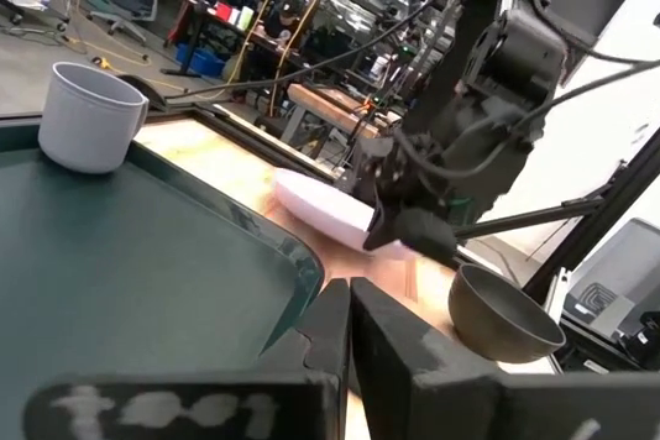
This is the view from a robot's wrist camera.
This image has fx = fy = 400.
Robot self-check: advance 200mm in gripper direction; still short of the pale grey cup at (95, 106)?
Yes.
Side offset from my fingertips to the pale grey cup at (95, 106)? (Unit: millimetres) No need to be exact.
Left 235mm.
Point the gripper at the pale grey cup at (95, 106): going by the camera picture, up or down?
Up.
